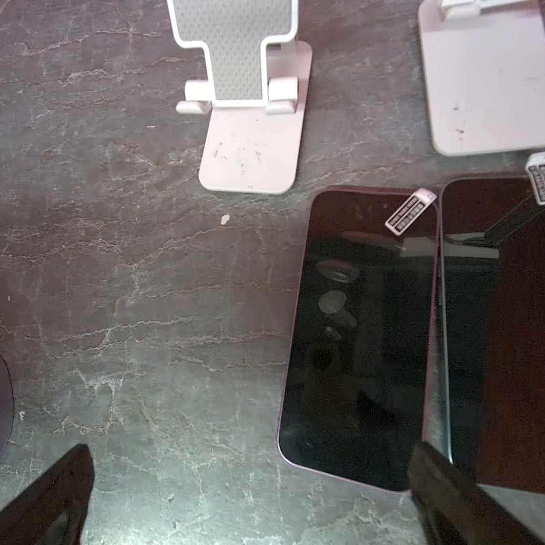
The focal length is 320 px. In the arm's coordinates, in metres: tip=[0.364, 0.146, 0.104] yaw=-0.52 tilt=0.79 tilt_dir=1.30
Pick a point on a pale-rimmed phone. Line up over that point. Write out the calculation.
Pale-rimmed phone: at (534, 339)
Going straight down, the gripper lands at: (285, 432)
Offset right in the image ~ 0.123 m
Offset up in the image ~ 0.043 m
Image right, in the arm's axes = (cos(yaw), sin(yaw)) = (cos(-0.52), sin(-0.52)) = (0.868, -0.497)
Image up, in the arm's axes = (-sin(yaw), cos(yaw)) = (0.497, 0.868)
Move = offset right * image right + offset up * image up = 0.123 * (0.868, -0.497) + 0.043 * (0.497, 0.868) = (0.128, -0.024) m
Target = tip + move = (0.364, 0.146) + (0.128, -0.024) = (0.492, 0.122) m
Length of the move = sqrt(0.128**2 + (-0.024)**2) = 0.130 m
Lined up to begin with (within 0.02 m)? 0.130 >= 0.02, so no
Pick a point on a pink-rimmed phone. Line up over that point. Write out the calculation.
Pink-rimmed phone: at (359, 339)
Going straight down, the gripper lands at: (285, 432)
Offset right in the image ~ 0.042 m
Offset up in the image ~ 0.045 m
Image right, in the arm's axes = (cos(yaw), sin(yaw)) = (cos(-0.52), sin(-0.52)) = (0.868, -0.497)
Image up, in the arm's axes = (-sin(yaw), cos(yaw)) = (0.497, 0.868)
Move = offset right * image right + offset up * image up = 0.042 * (0.868, -0.497) + 0.045 * (0.497, 0.868) = (0.059, 0.018) m
Target = tip + move = (0.364, 0.146) + (0.059, 0.018) = (0.423, 0.164) m
Length of the move = sqrt(0.059**2 + 0.018**2) = 0.062 m
Lined up to begin with (within 0.02 m)? 0.062 >= 0.02, so no
